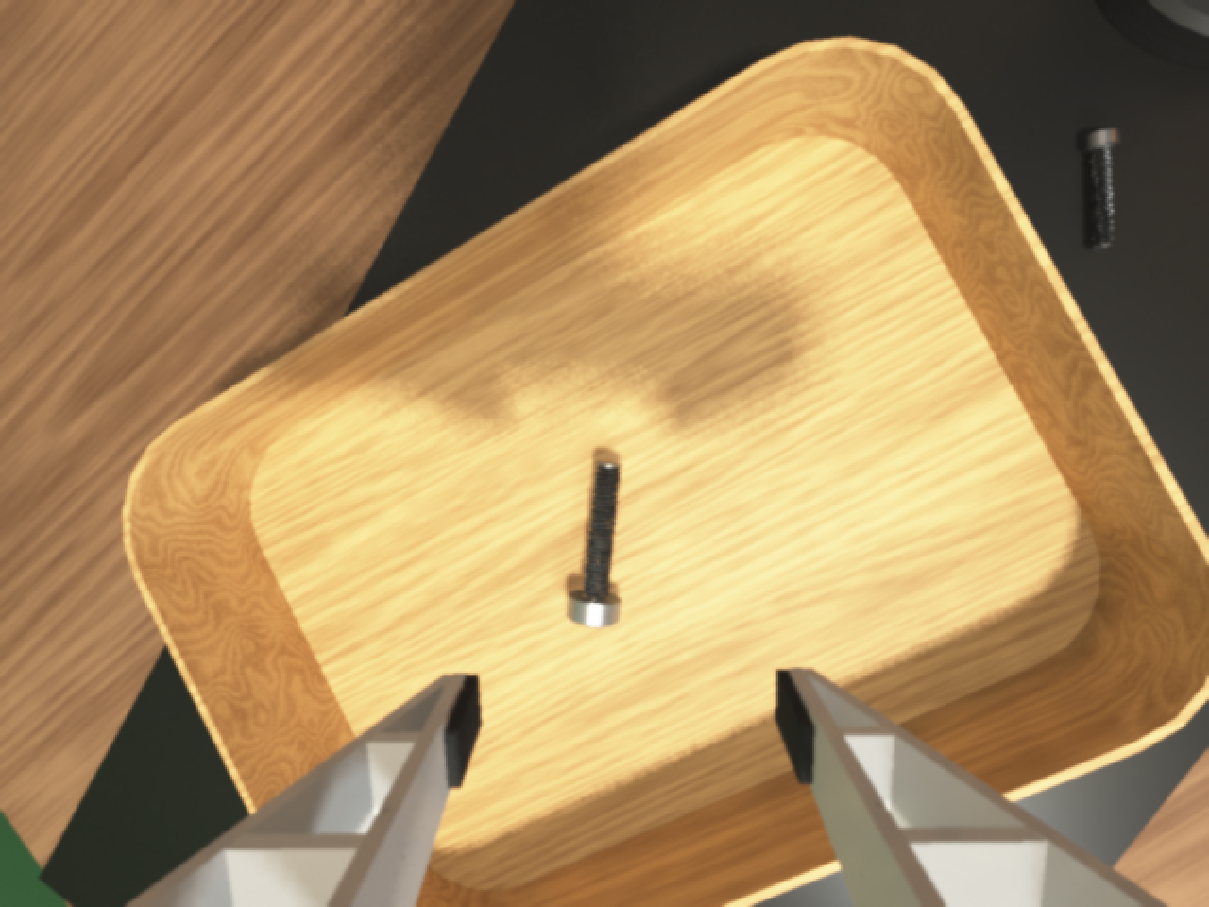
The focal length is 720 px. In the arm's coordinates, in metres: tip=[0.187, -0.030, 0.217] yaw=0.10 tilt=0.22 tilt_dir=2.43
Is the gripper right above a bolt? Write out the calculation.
Bolt: at (601, 554)
Going straight down, the gripper lands at: (679, 555)
Error right in the picture ~ -0.026 m
Error up in the picture ~ 0.003 m
Picture right, in the arm's axes = (cos(yaw), sin(yaw)) = (cos(0.10), sin(0.10)) = (0.995, 0.100)
Picture up, in the arm's axes = (-sin(yaw), cos(yaw)) = (-0.100, 0.995)
Move = error right * picture right + error up * picture up = -0.026 * (0.995, 0.100) + 0.003 * (-0.100, 0.995) = (-0.026, 0.000) m
Target = tip + move = (0.187, -0.030) + (-0.026, 0.000) = (0.161, -0.030) m
Distance to move = sqrt((-0.026)**2 + 0.000**2) = 0.026 m
Lined up (within 0.02 m)? 0.026 >= 0.02, so no
